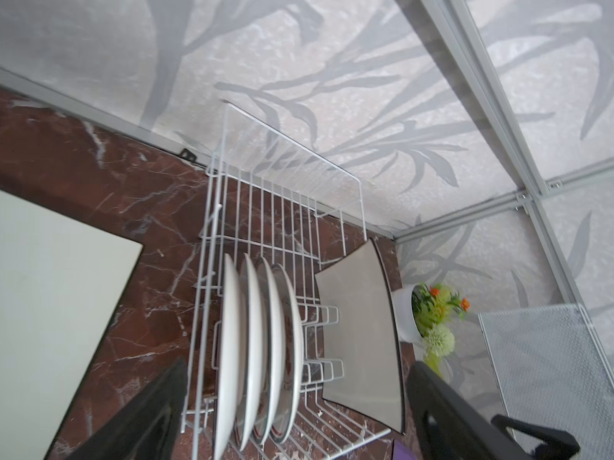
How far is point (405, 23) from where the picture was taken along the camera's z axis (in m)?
0.318

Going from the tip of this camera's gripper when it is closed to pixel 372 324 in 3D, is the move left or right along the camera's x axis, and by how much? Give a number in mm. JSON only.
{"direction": "right", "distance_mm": 94}

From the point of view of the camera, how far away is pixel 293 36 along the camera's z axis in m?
0.318

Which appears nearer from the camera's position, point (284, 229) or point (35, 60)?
point (35, 60)

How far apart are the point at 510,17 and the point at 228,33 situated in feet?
1.121

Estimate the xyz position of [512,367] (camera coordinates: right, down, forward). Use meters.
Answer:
(0.505, 0.319, 0.661)

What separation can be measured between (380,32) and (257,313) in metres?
0.342

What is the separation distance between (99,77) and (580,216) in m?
0.992

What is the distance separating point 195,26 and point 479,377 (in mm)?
936

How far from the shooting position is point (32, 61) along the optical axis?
1.012ft

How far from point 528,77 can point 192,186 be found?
0.548 m

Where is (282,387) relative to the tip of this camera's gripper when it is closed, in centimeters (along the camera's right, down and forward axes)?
(-2.0, 9.3, 15.8)

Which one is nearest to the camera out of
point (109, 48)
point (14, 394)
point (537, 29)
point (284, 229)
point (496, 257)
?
point (14, 394)

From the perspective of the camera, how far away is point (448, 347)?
21.68 inches

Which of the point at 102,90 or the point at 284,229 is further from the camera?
the point at 284,229

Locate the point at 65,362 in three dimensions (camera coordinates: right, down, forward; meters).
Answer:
(-0.246, 0.126, 0.252)

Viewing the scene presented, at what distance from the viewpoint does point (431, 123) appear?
47.6 centimetres

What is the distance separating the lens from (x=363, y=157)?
1.797 ft

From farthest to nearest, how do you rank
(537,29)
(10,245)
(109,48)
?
1. (537,29)
2. (109,48)
3. (10,245)

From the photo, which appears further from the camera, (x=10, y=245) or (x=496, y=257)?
(x=496, y=257)

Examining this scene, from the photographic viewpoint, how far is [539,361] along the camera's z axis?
2.061 ft

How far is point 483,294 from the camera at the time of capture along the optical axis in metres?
0.746

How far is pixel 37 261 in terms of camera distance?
26.7 centimetres

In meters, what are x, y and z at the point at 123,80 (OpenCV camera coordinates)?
(-0.253, -0.192, 0.344)

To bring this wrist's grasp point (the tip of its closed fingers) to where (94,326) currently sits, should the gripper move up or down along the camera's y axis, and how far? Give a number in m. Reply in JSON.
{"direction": "down", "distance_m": 0.048}

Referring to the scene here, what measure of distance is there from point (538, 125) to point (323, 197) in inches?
17.26

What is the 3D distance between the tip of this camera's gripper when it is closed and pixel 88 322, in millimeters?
300
